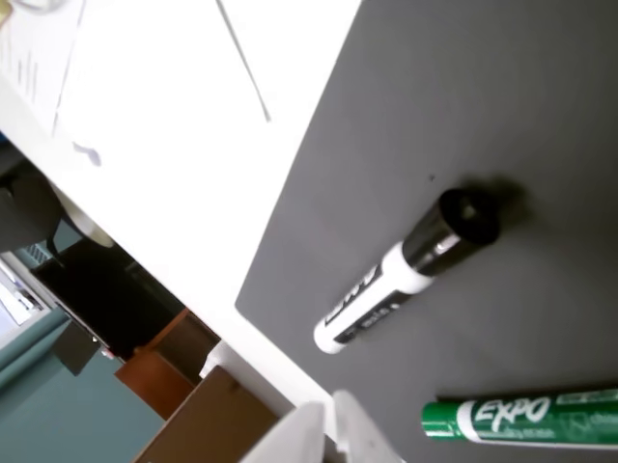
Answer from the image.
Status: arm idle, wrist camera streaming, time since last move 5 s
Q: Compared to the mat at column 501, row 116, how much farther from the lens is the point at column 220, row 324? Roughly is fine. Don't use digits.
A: twenty-seven centimetres
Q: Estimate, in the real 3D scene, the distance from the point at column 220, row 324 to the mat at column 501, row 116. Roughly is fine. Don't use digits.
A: thirty-two centimetres
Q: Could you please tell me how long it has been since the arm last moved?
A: 5 s
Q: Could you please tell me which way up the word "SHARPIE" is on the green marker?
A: It says "EXPO", and it's upright.
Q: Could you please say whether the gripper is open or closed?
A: Closed, or very nearly.
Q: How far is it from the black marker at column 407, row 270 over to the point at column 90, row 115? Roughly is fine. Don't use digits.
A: twenty-three centimetres
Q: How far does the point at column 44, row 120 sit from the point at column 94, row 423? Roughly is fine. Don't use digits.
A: two hundred ninety-eight centimetres
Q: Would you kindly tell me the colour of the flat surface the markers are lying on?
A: The surface under the markers is dark grey.
